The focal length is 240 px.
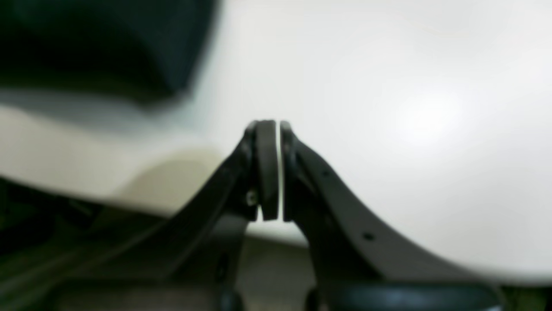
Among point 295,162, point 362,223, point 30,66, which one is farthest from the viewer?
point 30,66

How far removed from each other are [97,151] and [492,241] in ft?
0.879

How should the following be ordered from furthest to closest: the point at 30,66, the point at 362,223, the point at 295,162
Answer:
the point at 30,66 > the point at 295,162 > the point at 362,223

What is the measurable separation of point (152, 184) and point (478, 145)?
218mm

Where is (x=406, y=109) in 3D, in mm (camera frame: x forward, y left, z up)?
(158, -86, 31)

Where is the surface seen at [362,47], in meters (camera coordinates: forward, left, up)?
(0.157, -0.057, 0.072)

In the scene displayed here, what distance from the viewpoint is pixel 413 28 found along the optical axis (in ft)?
0.525

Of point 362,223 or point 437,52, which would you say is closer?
point 362,223

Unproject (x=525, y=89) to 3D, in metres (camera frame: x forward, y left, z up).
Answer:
(0.163, -0.174, 0.046)

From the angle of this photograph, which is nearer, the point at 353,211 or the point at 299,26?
the point at 353,211

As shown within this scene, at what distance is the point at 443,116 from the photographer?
0.521 ft

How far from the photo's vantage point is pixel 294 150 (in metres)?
0.092

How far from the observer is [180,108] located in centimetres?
15.1

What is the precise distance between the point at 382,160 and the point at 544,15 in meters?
0.164

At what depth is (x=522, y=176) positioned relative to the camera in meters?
0.161

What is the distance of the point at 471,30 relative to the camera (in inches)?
6.39

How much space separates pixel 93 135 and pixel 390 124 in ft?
0.629

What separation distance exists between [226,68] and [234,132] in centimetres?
4.2

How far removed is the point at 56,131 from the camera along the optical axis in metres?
0.147

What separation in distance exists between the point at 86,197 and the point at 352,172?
0.170 m

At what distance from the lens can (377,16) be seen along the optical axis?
0.521ft

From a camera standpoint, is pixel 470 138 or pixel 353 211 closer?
pixel 353 211

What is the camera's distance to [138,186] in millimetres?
149
